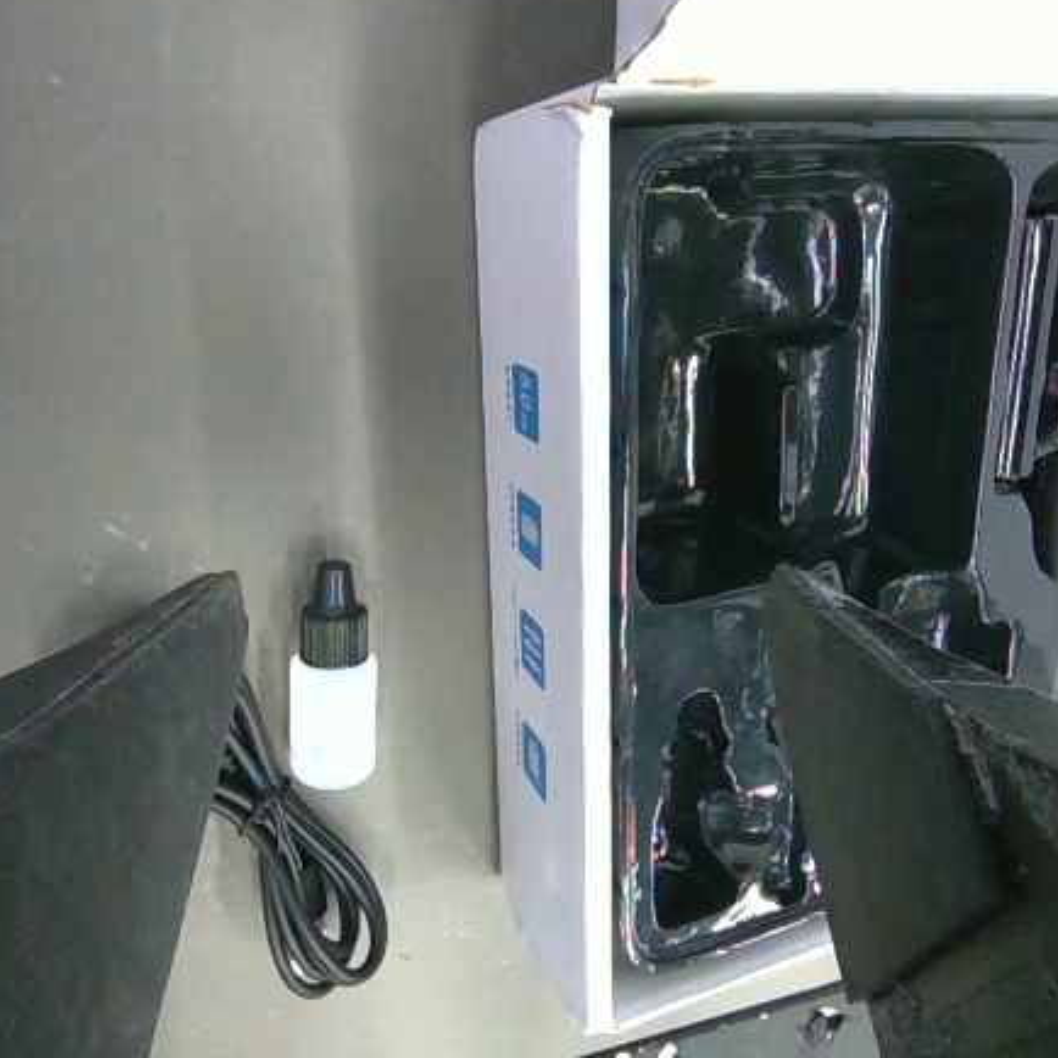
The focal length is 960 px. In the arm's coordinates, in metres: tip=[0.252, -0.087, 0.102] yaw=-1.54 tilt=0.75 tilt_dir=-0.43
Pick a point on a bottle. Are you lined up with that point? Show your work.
Bottle: pixel (335, 681)
Where the gripper would land if lowered vertically: (365, 484)
Error right in the image ≈ -0.012 m
Error up in the image ≈ -0.044 m
Image right, in the arm's axes = (cos(yaw), sin(yaw)) = (cos(-1.54), sin(-1.54)) = (0.031, -1.000)
Image up, in the arm's axes = (-sin(yaw), cos(yaw)) = (1.000, 0.031)
Move = error right × image right + error up × image up = -0.012 × (0.031, -1.000) + (-0.044) × (1.000, 0.031) = (-0.044, 0.011) m
Target = tip + move = (0.252, -0.087) + (-0.044, 0.011) = (0.208, -0.076) m
Distance to move = √((-0.044)² + 0.011²) = 0.045 m
Lined up (within 0.02 m)? 0.045 ≥ 0.02, so no
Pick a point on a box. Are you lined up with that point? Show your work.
Box: pixel (532, 498)
Where the gripper would land if lowered vertically: (365, 484)
Error right in the image ≈ 0.029 m
Error up in the image ≈ 0.001 m
Image right, in the arm's axes = (cos(yaw), sin(yaw)) = (cos(-1.54), sin(-1.54)) = (0.031, -1.000)
Image up, in the arm's axes = (-sin(yaw), cos(yaw)) = (1.000, 0.031)
Move = error right × image right + error up × image up = 0.029 × (0.031, -1.000) + 0.001 × (1.000, 0.031) = (0.002, -0.029) m
Target = tip + move = (0.252, -0.087) + (0.002, -0.029) = (0.254, -0.116) m
Distance to move = √(0.002² + (-0.029)²) = 0.029 m
Lined up (within 0.02 m)? 0.029 ≥ 0.02, so no
